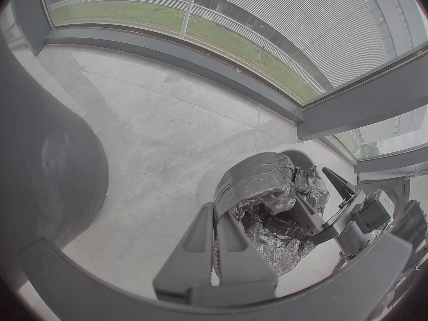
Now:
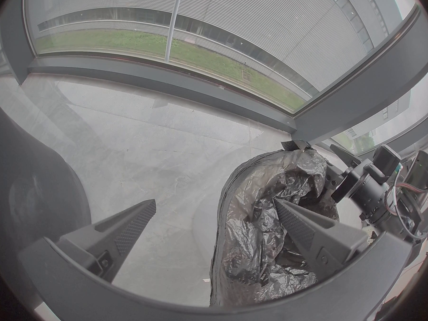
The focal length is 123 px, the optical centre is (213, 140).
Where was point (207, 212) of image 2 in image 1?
[212, 180]
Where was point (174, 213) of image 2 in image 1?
[184, 177]
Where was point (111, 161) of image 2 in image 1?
[132, 127]
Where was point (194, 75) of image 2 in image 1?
[214, 56]
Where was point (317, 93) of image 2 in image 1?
[331, 89]
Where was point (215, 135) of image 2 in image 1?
[227, 114]
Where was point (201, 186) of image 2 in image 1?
[210, 157]
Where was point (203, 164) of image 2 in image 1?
[214, 138]
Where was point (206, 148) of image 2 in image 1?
[218, 124]
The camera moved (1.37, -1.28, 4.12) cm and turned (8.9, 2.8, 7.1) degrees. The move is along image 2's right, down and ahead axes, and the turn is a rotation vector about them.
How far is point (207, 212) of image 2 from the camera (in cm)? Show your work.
Same point in image 1: (212, 180)
Lens distortion: too large to triangulate
Depth ≈ 29.1 cm
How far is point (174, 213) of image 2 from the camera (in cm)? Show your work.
Same point in image 1: (184, 177)
Lens distortion: too large to triangulate
Depth ≈ 26.3 cm
